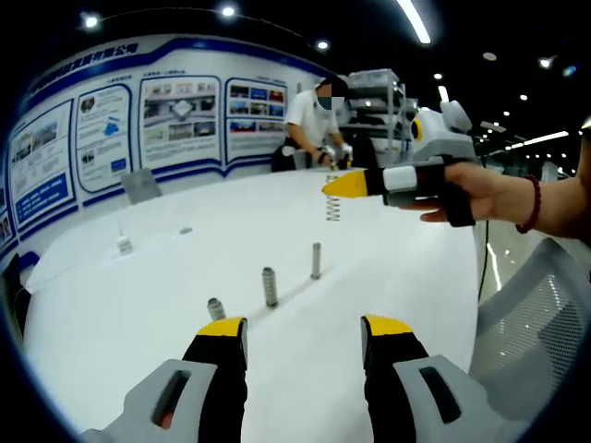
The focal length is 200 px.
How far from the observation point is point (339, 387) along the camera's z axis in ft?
0.438

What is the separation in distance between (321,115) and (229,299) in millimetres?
1540

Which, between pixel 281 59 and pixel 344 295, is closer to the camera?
pixel 344 295

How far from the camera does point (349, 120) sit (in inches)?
88.01

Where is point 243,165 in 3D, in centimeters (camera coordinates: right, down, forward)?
(-72.5, -77.4, 233.6)

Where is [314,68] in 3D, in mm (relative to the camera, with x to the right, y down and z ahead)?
(241, -2698, 2544)

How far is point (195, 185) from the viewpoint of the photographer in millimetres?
1968

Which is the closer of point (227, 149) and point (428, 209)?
point (428, 209)

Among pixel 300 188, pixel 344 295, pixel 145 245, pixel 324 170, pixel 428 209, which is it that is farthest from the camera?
pixel 324 170

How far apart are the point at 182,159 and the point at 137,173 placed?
0.807m

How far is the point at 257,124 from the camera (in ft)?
7.369

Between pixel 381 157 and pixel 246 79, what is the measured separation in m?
1.941

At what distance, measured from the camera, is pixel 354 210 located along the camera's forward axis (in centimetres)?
59.4

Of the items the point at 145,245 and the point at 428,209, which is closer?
the point at 428,209

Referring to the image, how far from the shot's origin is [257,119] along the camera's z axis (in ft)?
7.295

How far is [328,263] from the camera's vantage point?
0.330 meters

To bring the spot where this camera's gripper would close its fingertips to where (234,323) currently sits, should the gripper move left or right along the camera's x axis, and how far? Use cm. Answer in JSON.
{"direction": "left", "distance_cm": 4.0}

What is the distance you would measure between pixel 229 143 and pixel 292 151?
1.038 meters

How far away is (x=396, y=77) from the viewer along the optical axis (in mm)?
1804

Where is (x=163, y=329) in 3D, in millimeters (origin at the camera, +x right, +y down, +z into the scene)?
(-172, 129, 177)

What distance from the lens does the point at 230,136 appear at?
2059mm

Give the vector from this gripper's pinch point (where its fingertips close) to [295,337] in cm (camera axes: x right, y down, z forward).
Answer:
(-0.9, 6.5, 7.7)

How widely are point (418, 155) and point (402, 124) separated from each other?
10.542 feet

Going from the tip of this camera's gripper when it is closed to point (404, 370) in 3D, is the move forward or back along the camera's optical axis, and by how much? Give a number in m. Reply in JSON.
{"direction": "back", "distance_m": 0.062}

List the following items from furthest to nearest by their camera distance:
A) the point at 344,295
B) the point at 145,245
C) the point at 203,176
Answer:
the point at 203,176, the point at 145,245, the point at 344,295

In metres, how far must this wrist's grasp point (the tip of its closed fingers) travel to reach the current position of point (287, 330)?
0.107

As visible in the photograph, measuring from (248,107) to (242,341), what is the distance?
2.595m
